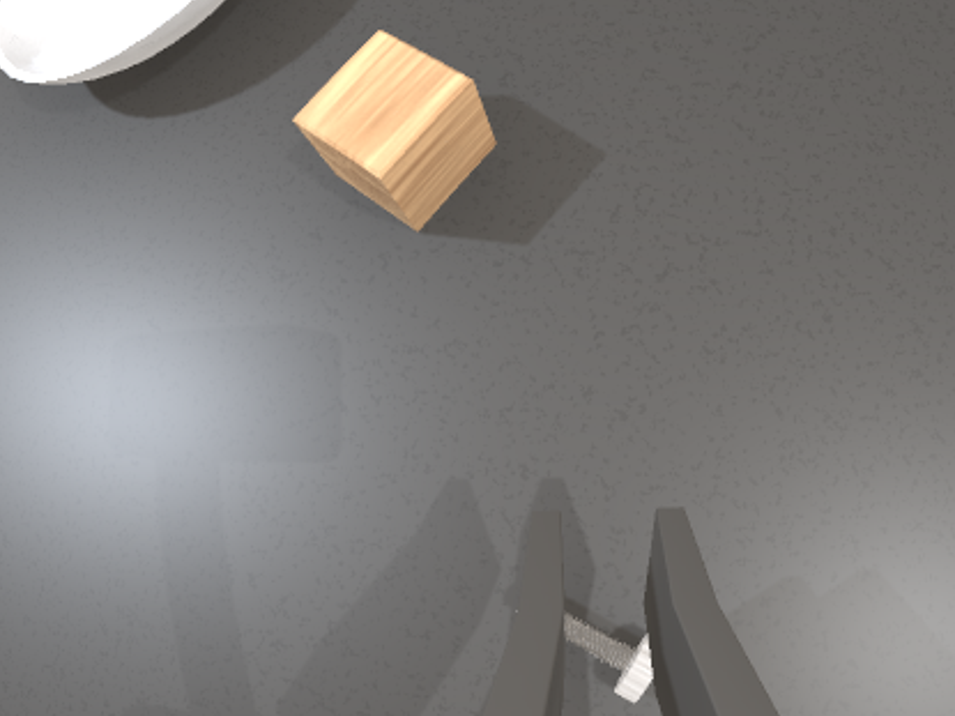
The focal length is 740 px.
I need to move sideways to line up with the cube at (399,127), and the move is 4.0cm left.
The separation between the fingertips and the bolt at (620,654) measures 3.6cm.
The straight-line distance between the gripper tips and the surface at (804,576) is 5.8cm.
